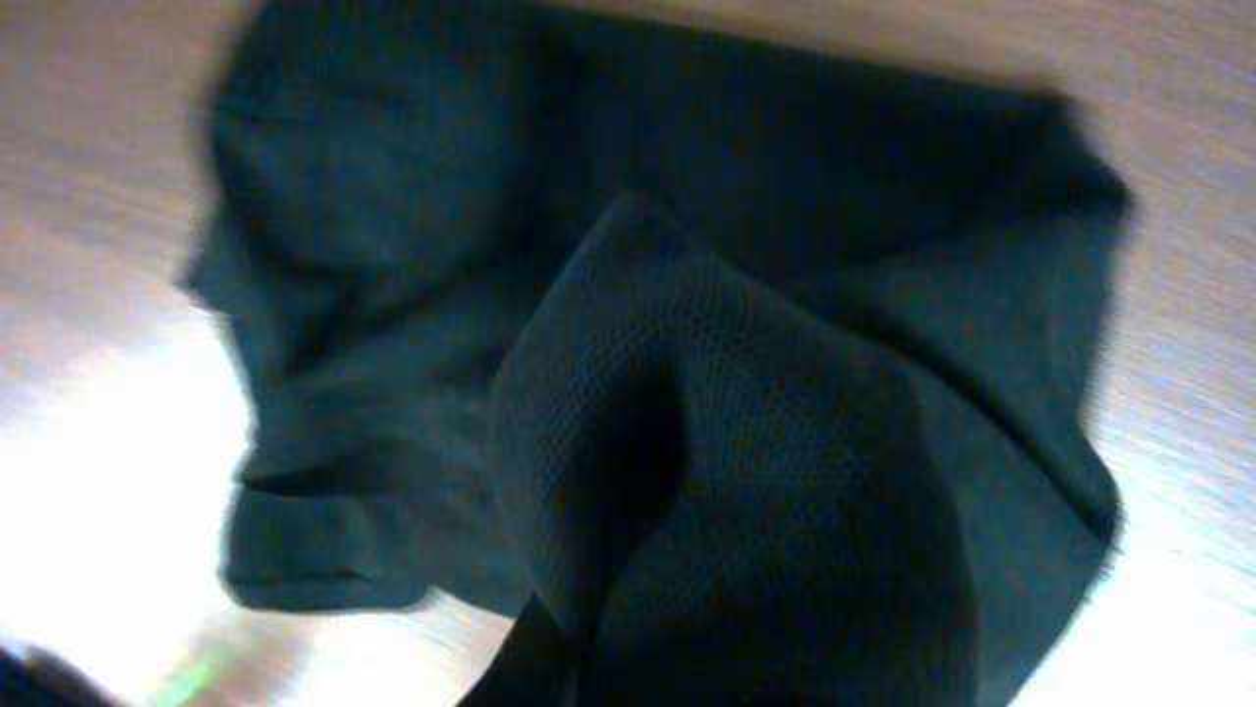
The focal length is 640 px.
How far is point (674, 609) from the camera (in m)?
0.08
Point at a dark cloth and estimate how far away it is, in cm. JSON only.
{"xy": [821, 472], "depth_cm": 7.9}
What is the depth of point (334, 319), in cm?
24.2
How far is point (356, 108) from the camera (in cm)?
20.9
